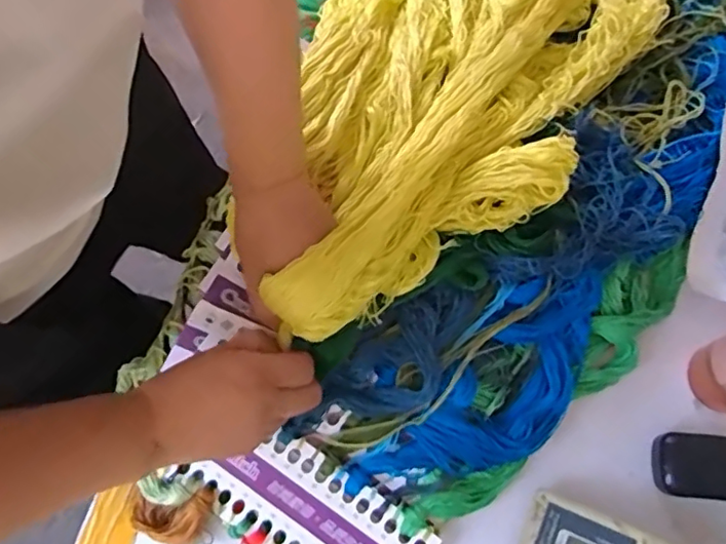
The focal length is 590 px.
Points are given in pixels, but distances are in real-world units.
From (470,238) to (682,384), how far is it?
24.4cm

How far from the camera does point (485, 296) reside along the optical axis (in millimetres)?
486

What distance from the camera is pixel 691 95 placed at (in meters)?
0.55

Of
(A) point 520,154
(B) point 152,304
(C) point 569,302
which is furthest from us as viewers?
(B) point 152,304

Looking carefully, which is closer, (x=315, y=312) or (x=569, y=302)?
(x=315, y=312)

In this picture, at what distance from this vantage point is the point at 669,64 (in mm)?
573

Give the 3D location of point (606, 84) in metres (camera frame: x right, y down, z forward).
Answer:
(0.227, -0.174, 0.553)

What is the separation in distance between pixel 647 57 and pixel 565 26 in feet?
0.28

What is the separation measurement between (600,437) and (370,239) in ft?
0.96

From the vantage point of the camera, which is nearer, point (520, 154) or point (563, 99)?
point (520, 154)

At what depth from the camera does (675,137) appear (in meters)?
0.56

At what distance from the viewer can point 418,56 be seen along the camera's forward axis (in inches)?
19.78

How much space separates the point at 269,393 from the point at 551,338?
9.53 inches

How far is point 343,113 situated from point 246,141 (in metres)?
0.12

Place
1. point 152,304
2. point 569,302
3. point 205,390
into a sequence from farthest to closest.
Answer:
point 152,304 > point 569,302 > point 205,390

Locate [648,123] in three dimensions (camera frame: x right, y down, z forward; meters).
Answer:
(0.266, -0.138, 0.552)

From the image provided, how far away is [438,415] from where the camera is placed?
472 mm

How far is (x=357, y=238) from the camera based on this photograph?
42.1cm

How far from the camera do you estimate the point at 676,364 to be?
534 millimetres

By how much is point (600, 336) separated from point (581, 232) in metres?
0.10

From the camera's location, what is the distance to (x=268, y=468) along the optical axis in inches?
18.74

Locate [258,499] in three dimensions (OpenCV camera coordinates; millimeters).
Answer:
(-84, 182, 472)

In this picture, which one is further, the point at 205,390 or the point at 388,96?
the point at 388,96
